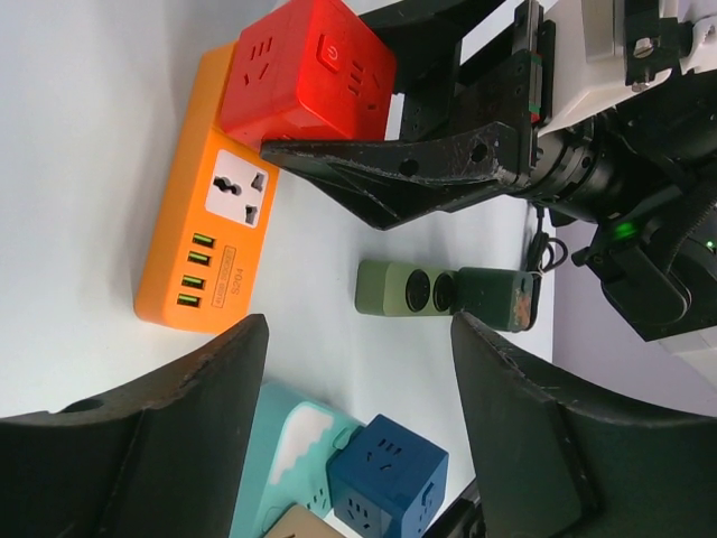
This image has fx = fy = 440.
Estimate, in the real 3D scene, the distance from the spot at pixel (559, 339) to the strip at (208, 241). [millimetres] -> Looks like 782 millimetres.
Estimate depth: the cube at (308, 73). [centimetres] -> The camera is 18.1 centimetres from the cube at (308, 73).
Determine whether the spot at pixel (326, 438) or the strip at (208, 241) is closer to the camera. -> It looks like the strip at (208, 241) is nearer.
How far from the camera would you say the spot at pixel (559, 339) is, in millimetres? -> The depth is 836 millimetres.
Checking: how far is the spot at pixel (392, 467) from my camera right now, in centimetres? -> Somewhere near 28.2 centimetres.
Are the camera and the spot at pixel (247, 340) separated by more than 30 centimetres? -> no
